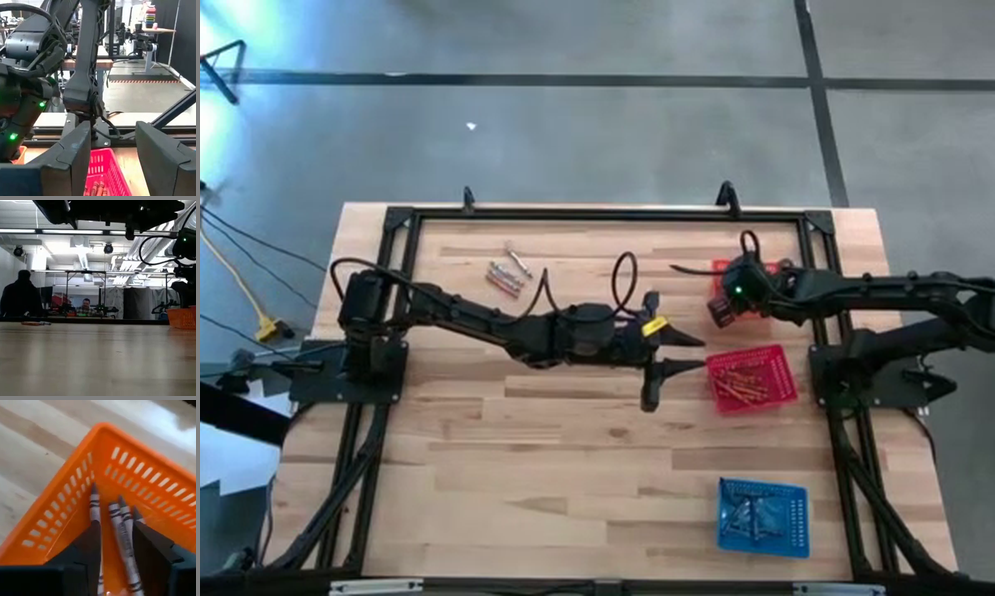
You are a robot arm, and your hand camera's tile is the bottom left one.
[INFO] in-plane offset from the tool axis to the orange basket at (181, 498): Right by 4.9 cm, then up by 0.8 cm
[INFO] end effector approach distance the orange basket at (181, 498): 3.0 cm
